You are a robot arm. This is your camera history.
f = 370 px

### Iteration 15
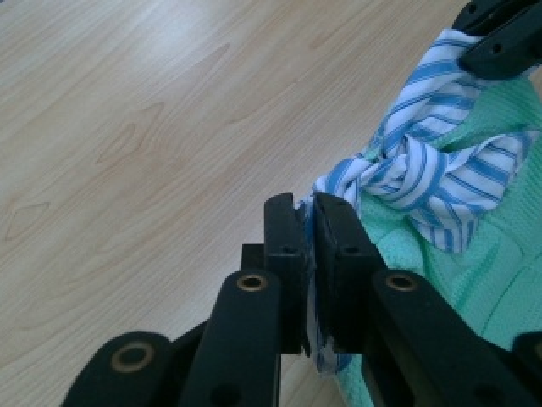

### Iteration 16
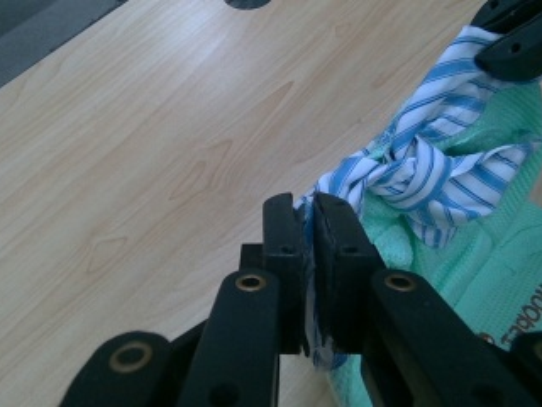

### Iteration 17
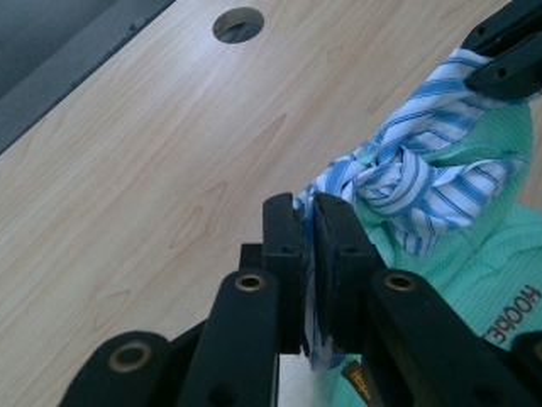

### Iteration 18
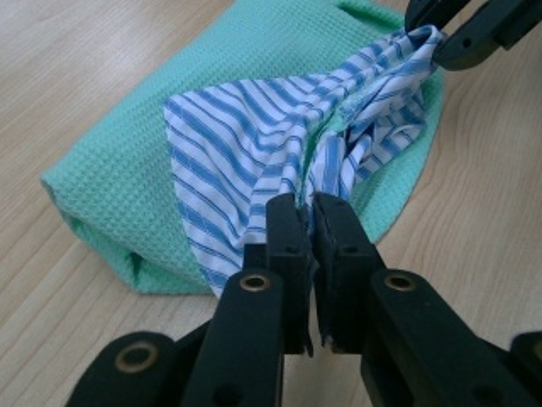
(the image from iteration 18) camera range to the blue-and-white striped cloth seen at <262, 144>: 15.1 centimeters
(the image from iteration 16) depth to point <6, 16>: 117.2 centimeters
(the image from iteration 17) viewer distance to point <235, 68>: 31.5 centimeters
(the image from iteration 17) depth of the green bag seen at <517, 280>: 20.1 centimeters
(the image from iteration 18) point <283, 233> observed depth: 8.5 centimeters
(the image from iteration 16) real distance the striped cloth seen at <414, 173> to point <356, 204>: 1.8 centimeters
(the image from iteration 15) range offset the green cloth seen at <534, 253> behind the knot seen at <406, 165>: 10.2 centimeters
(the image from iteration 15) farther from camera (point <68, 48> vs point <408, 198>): point <68, 48>
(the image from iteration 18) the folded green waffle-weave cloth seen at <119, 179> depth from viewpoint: 13.0 centimeters
